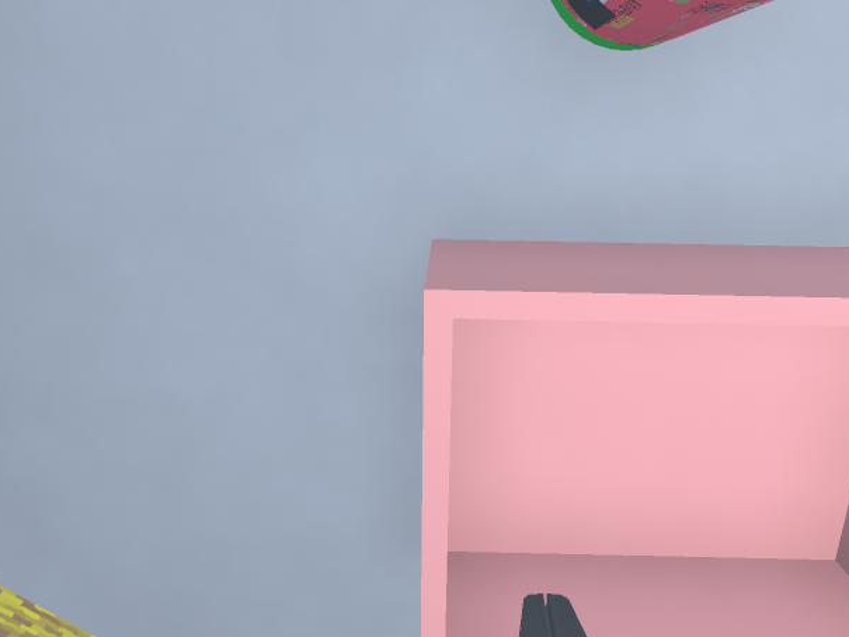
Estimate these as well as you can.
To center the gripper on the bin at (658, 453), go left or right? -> right
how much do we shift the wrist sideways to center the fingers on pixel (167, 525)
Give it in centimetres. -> left: 14.7 cm
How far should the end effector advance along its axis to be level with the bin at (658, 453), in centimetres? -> 14.3 cm
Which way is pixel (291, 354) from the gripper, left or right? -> left
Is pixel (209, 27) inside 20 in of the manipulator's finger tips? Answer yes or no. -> yes
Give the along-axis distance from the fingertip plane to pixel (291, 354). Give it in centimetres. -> 14.4 cm
